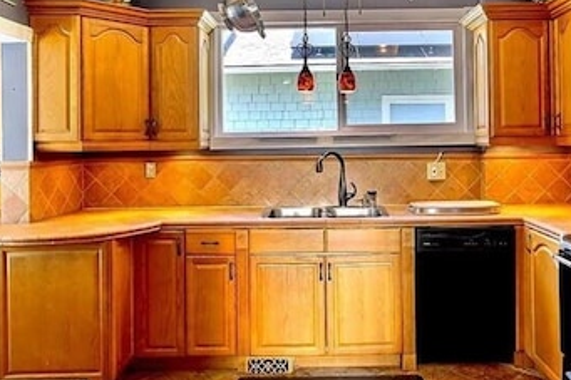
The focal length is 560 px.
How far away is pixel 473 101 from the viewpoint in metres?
3.66

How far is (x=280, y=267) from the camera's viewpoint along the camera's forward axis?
321cm

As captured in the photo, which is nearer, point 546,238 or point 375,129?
point 546,238

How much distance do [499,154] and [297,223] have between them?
4.95ft

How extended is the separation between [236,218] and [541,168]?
2047mm

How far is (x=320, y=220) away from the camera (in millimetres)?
3179

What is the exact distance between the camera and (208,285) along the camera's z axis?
3248mm

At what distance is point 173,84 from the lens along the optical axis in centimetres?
351

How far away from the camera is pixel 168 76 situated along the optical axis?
3.51m

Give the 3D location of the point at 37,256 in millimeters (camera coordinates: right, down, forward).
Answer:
(-1217, 319, 2887)

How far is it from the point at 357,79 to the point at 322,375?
1900 mm

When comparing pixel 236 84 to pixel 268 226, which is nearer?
pixel 268 226

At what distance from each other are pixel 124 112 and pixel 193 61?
1.73 feet

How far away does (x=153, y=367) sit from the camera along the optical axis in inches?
132

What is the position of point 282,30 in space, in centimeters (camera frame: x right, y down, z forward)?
(-2, -111, 379)

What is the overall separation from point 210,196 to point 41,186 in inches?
41.1

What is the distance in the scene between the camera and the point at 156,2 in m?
3.77

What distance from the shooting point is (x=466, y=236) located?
310cm

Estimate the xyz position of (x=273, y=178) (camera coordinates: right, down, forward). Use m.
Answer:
(-0.07, -0.09, 3.84)

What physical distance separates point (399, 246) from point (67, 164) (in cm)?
214
